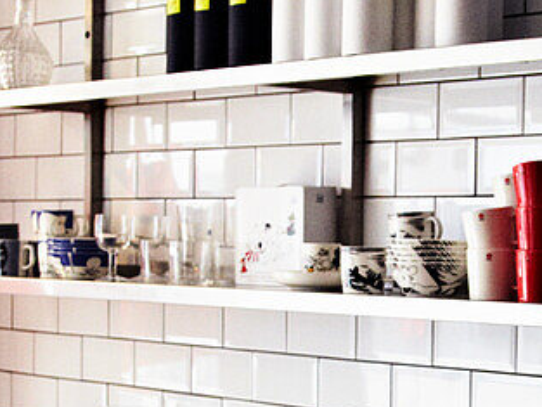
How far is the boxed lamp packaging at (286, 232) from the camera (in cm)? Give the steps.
Endpoints: (234, 235), (338, 235)
True size ≈ 20.6 cm
Size in pixels = 338 - 234 = 104 px
Focal length ≈ 1620 px
Depth = focal length × true size / size in pixels = 1620 × 20.6 / 104 = 320.9 cm
